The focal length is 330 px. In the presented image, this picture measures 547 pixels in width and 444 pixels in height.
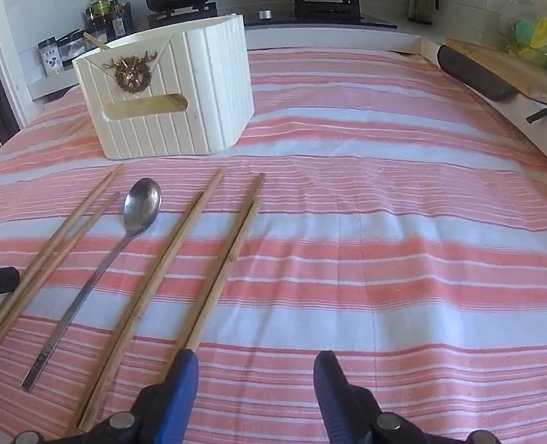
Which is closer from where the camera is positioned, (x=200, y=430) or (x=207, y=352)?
(x=200, y=430)

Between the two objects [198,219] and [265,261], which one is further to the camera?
[198,219]

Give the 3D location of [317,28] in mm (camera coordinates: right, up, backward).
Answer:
(103, 439, -649)

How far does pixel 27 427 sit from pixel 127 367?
0.07 metres

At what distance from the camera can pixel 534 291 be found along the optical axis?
0.17 meters

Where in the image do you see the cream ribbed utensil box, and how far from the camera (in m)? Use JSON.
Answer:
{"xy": [174, 91], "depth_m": 0.273}

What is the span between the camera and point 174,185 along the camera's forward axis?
27.7 centimetres

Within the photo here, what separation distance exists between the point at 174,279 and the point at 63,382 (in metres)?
0.09

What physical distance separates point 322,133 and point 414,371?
0.817 feet

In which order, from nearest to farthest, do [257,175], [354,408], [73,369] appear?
[354,408] < [73,369] < [257,175]

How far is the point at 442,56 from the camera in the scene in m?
0.53

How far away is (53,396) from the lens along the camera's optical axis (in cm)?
13.4

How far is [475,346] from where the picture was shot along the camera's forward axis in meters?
0.15

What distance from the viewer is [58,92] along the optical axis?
0.74 metres

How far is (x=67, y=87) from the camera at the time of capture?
722 millimetres

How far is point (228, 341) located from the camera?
16.3cm

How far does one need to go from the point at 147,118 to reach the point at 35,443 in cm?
29.7

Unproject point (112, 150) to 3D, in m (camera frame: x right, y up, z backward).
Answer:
(-0.173, 0.083, -0.326)
